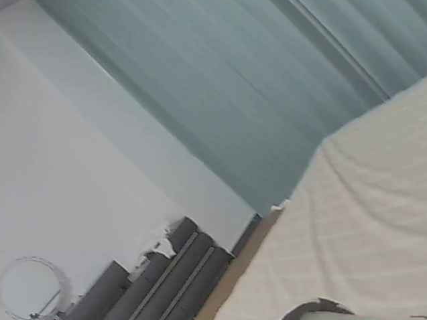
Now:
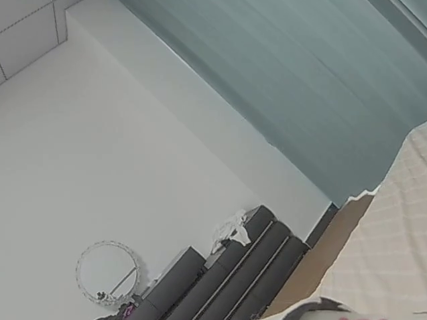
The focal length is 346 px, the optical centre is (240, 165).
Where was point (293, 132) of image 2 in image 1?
[214, 143]
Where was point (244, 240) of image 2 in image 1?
[168, 252]
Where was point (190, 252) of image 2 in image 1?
[113, 266]
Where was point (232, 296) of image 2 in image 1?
[158, 309]
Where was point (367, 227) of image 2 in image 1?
[277, 233]
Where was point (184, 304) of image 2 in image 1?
[109, 319]
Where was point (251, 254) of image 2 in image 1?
[175, 265]
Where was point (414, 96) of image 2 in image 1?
[331, 108]
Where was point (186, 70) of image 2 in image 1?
[108, 81]
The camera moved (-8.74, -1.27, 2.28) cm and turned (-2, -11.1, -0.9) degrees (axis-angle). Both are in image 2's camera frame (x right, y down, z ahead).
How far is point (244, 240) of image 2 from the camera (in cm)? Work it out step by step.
In image 1: (168, 252)
Lens distortion: small
Without the rotation = (168, 252) rotated by (2, 11.1, 0.9) degrees = (235, 237)
Disparity in x = 235 - 244 = -9 px, too small to triangulate
Estimated depth ~ 260.8 cm
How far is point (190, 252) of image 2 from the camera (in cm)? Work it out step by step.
In image 1: (113, 266)
Lens distortion: too large to triangulate
Estimated depth ~ 245.3 cm
